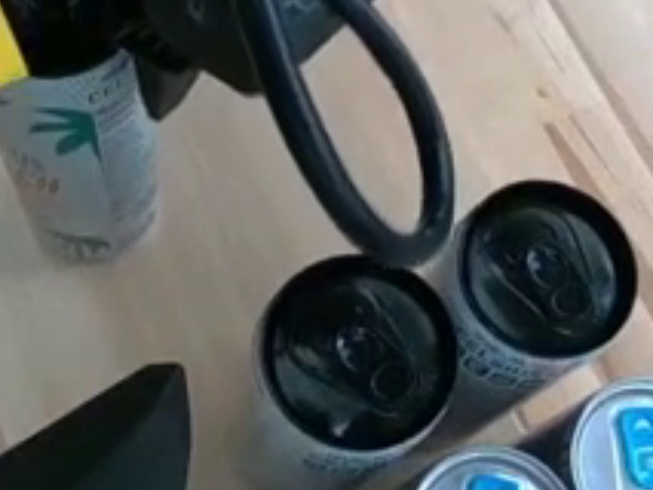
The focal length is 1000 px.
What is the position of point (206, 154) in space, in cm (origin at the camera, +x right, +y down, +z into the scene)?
(-5.2, -4.1, 45.2)

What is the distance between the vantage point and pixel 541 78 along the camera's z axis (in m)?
0.541

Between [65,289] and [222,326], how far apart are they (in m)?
0.066

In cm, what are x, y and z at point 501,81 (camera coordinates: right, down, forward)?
(9.7, -9.0, 53.7)

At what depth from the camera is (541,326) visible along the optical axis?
279 millimetres

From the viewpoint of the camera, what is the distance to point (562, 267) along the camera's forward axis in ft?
0.939

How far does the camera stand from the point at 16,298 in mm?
420

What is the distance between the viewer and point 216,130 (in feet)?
1.500

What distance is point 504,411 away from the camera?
32.2cm

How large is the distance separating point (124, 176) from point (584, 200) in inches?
6.62

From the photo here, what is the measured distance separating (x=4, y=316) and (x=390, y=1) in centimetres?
26.7

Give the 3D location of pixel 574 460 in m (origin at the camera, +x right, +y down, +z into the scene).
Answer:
(0.073, 0.063, 0.285)

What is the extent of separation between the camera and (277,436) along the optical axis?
286 millimetres

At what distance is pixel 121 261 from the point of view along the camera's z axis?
1.413 ft

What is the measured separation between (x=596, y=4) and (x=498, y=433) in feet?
0.900

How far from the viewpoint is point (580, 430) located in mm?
289
